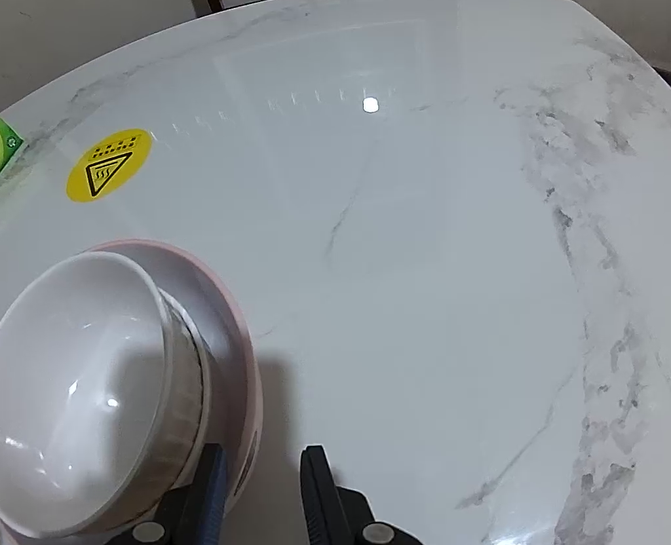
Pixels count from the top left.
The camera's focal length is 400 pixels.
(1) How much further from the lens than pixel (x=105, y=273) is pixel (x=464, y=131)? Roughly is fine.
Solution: 161 millimetres
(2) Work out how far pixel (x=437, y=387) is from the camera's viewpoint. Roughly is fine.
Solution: 202 millimetres
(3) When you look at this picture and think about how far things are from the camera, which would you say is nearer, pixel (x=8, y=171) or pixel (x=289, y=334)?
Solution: pixel (x=289, y=334)
